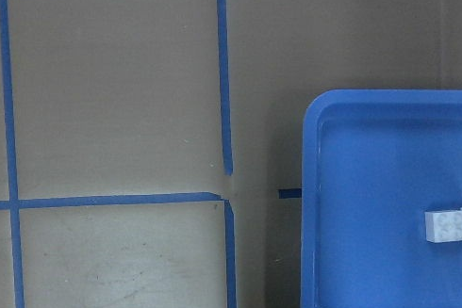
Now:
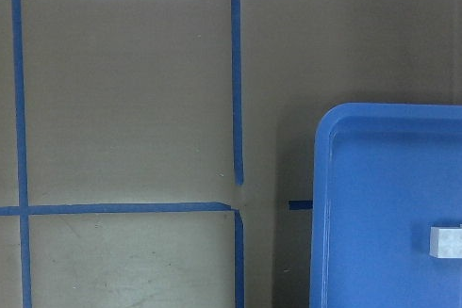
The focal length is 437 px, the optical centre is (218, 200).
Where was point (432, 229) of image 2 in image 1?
[426, 214]
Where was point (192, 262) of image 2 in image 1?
[184, 253]
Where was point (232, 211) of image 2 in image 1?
[222, 201]
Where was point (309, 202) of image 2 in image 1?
[299, 190]
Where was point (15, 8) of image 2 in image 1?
[1, 2]
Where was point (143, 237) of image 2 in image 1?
[134, 229]
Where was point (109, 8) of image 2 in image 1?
[95, 1]
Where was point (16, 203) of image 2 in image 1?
[6, 198]
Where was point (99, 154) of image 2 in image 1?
[88, 146]
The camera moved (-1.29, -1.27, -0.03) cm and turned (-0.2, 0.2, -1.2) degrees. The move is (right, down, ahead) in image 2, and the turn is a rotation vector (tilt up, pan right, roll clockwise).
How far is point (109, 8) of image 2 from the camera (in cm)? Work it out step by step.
Match in image 1: (95, 1)
Lens distortion: small
With the camera's turn undone = (95, 1) rotated by (0.2, -0.2, 1.2) degrees = (97, -4)
Shift in x = 97 - 109 = -12 px
Pixels from centre = 97 - 218 = -121 px
Depth = (focal length * move right - pixels from centre * move ahead) / shift = (437 * (-1.29) - (-121) * (-0.03)) / (-12) = (-563.73 - 3.63) / (-12) = -567.36 / (-12) = 47.3 cm
